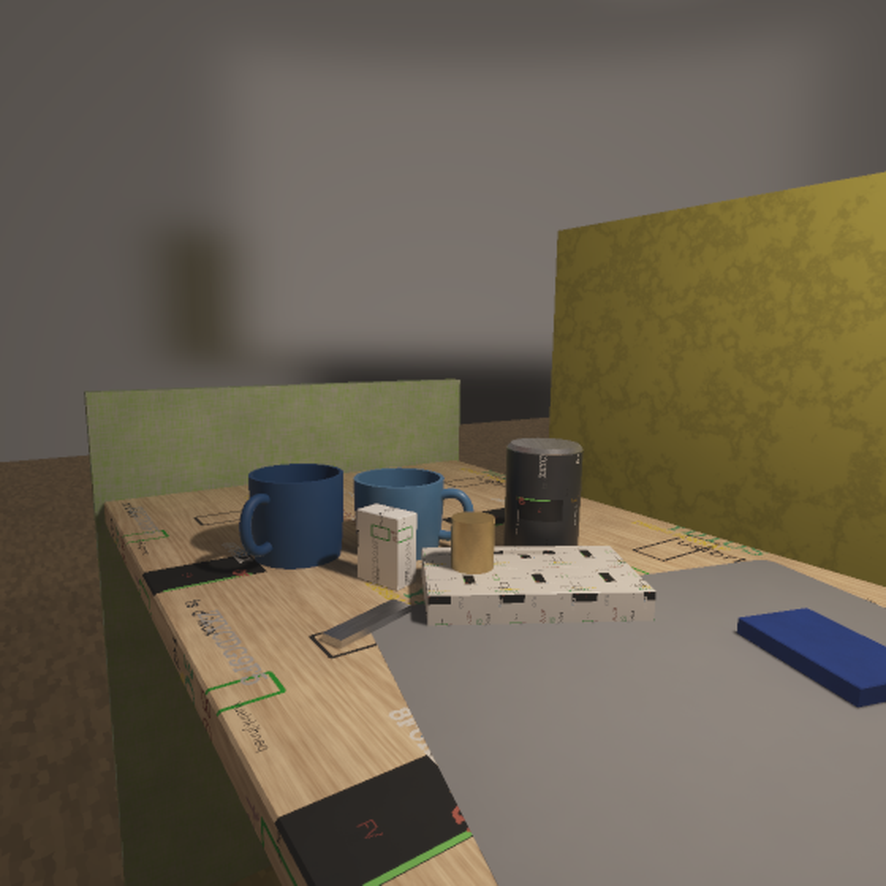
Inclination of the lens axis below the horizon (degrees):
10
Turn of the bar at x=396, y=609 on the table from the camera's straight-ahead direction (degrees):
37
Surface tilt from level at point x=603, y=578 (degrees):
0
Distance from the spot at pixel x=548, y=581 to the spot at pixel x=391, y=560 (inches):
5
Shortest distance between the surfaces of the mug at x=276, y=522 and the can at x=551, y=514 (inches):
6
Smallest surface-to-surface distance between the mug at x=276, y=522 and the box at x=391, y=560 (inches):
2
